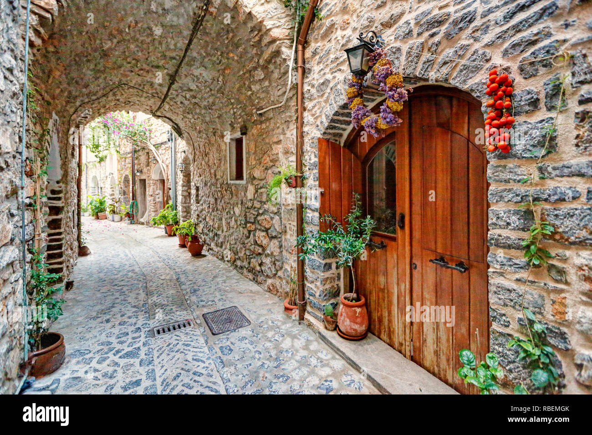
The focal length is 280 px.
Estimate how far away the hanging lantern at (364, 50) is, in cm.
198.4
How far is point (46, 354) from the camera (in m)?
2.184
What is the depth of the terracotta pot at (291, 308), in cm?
319.3
